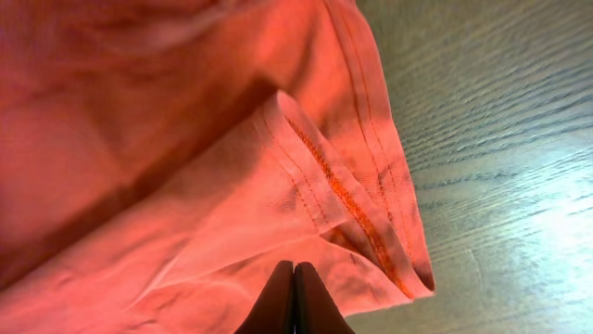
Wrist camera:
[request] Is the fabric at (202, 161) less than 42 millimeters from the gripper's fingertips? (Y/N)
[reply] N.
